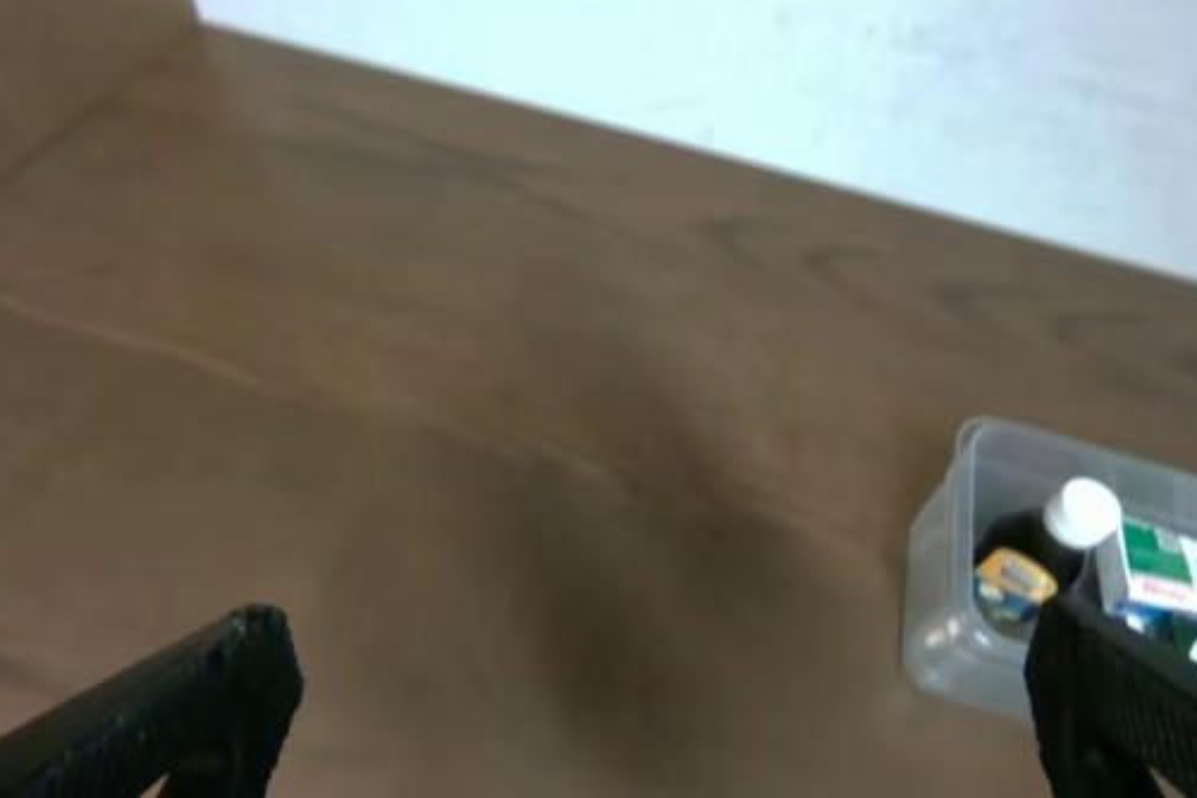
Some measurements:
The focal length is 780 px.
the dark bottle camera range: 40.4cm
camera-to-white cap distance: 37.8cm
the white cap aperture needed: 3.4cm
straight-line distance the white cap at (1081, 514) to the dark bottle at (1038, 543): 3.4cm
